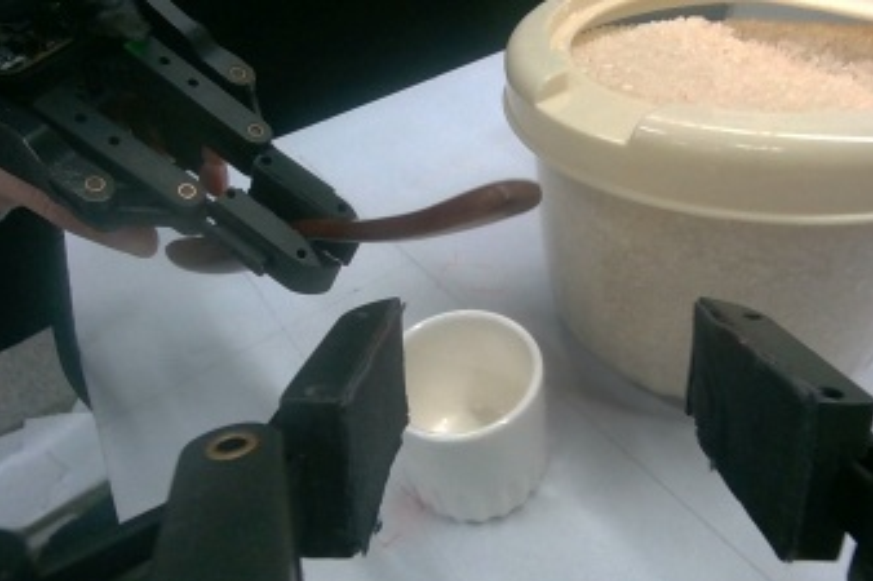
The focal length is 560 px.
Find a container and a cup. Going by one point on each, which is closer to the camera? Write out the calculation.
Container: pixel (778, 192), depth ≈ 15.6 cm
Cup: pixel (473, 409), depth ≈ 27.0 cm
Depths: 15.6 < 27.0
Closer to the camera: container
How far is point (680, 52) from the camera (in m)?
0.243
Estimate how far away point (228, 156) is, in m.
0.189
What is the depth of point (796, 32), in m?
0.248
